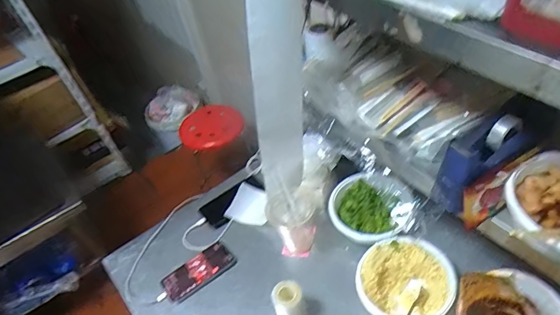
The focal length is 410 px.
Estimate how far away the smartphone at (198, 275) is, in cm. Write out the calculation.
Opposite edges: (166, 294), (229, 250)
True span parallel to the image plane ≈ 15.8 cm
Apparent span = sqrt((229 - 166)^2 + (294 - 250)^2) = 77 px
Distance from the camera = focal length * true span / apparent span = 410 * 15.8 / 77 = 84.1 cm
